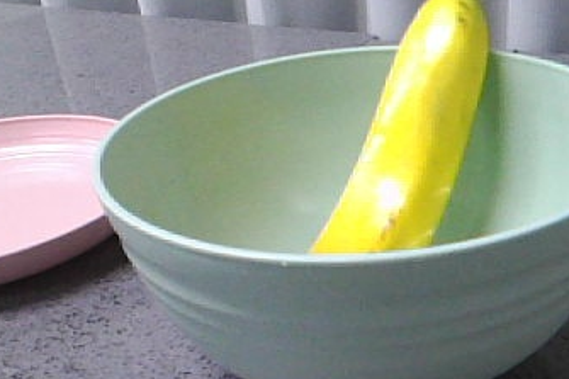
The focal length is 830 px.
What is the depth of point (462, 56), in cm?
35.0
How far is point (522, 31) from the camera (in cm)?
69.7
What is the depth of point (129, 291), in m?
0.398
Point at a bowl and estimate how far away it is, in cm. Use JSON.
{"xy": [219, 177], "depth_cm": 37.3}
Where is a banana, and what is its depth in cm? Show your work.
Location: (389, 208)
Edge pixels: (376, 111), (465, 150)
Size in pixels = √((465 - 376)² + (150 - 111)²) = 97 px
Real size ≈ 4.1 cm
Distance from the camera = focal length · real size / size in pixels = 830 · 4.1 / 97 = 35.1 cm
